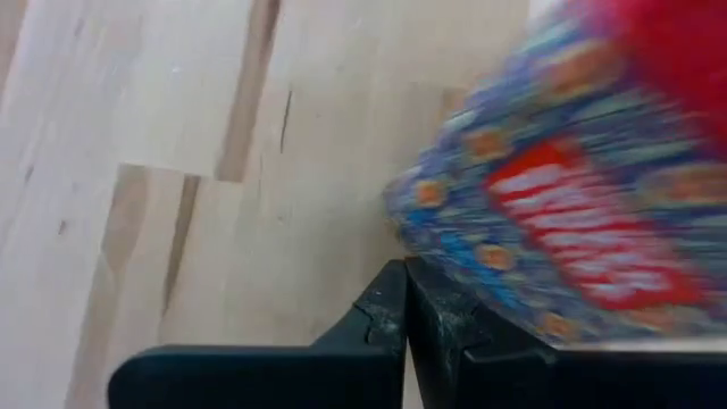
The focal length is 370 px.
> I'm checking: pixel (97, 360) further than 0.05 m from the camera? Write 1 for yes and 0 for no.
1
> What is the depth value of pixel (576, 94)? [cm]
5.8 cm
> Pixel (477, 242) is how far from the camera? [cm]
10.1 cm
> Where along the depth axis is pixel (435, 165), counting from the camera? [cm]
9.2 cm
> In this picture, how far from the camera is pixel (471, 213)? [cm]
9.4 cm
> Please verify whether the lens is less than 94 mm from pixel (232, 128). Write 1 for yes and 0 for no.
0
